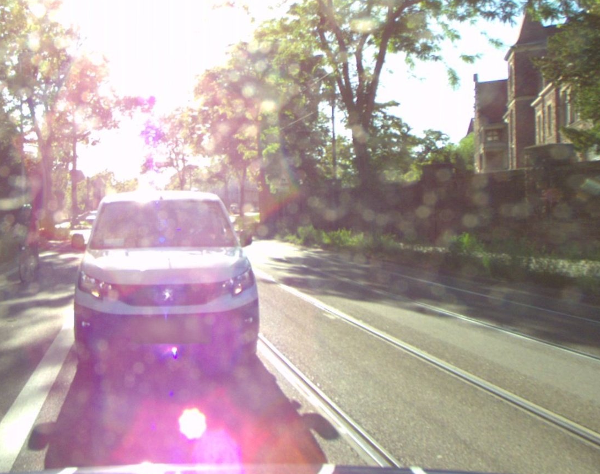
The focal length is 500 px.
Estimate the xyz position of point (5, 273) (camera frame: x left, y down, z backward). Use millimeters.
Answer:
(8213, 1062, -12478)

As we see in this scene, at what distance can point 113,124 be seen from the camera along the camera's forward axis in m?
35.4

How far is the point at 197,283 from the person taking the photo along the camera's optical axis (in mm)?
4435

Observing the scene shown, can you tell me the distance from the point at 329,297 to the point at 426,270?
416 cm

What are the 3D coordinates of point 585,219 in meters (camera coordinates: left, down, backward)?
(-6.19, -0.46, -13.91)

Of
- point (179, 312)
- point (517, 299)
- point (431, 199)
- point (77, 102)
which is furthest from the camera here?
point (77, 102)

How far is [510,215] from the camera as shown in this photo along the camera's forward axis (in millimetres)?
16101

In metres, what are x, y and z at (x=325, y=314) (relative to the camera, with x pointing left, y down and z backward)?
(-0.26, 1.19, -8.18)

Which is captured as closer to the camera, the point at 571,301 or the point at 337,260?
the point at 571,301

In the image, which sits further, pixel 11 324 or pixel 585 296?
pixel 585 296

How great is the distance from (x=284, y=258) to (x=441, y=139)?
70.4 m

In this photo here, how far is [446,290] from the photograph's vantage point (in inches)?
435

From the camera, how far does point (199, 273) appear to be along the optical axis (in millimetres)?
4602

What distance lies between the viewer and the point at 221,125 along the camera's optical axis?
140ft

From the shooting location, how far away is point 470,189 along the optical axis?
1764cm

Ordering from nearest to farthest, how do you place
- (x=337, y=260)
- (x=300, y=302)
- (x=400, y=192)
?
(x=300, y=302)
(x=337, y=260)
(x=400, y=192)

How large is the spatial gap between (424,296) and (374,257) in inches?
215

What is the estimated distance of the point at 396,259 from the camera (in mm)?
14967

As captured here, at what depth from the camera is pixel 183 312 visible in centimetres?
417

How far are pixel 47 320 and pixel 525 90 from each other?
64.9 m

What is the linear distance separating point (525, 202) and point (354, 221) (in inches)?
425

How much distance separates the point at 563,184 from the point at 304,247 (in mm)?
9080

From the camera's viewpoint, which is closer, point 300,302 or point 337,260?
point 300,302
